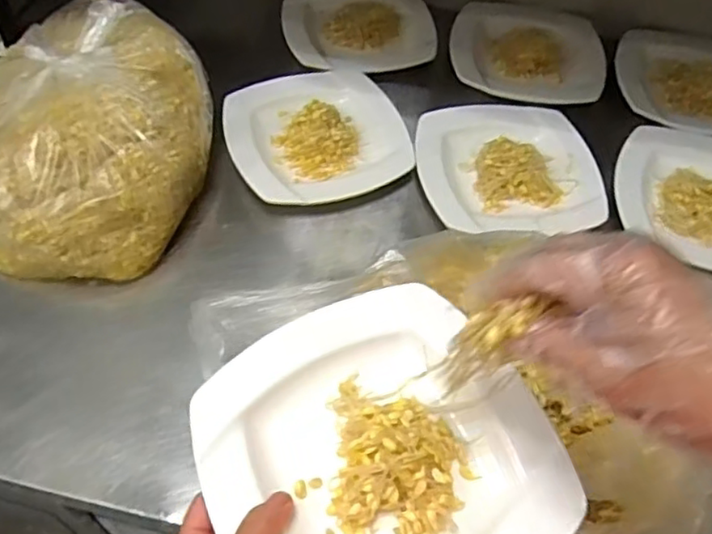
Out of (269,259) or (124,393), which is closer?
(124,393)

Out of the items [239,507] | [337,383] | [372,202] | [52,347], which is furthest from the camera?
[372,202]

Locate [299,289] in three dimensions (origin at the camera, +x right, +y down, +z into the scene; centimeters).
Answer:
(-4.7, 1.8, 52.6)

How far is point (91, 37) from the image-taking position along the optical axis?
2.040 feet

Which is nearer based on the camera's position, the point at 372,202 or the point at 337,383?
the point at 337,383

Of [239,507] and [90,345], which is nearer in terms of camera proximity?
[239,507]

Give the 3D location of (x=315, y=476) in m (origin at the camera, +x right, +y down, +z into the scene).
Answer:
(-0.025, 0.130, 0.391)

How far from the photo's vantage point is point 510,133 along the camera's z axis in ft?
2.39

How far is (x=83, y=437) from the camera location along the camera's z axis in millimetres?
551

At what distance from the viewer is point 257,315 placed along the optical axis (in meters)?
0.52

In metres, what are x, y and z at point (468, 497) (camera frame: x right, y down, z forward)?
(0.068, 0.140, 0.386)

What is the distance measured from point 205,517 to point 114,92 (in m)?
0.41

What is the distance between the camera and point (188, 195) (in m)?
0.64

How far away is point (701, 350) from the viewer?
25.0 centimetres

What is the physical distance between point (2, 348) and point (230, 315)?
0.24m

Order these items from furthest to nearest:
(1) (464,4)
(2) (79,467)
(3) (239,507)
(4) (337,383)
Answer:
1. (1) (464,4)
2. (2) (79,467)
3. (4) (337,383)
4. (3) (239,507)

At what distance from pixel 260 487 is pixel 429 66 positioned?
23.62 inches

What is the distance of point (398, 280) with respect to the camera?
522 mm

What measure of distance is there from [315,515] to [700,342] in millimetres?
238

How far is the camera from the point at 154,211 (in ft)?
1.98

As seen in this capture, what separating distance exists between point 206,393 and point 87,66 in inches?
15.19

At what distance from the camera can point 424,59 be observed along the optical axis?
81.1cm

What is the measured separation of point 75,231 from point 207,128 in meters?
0.17
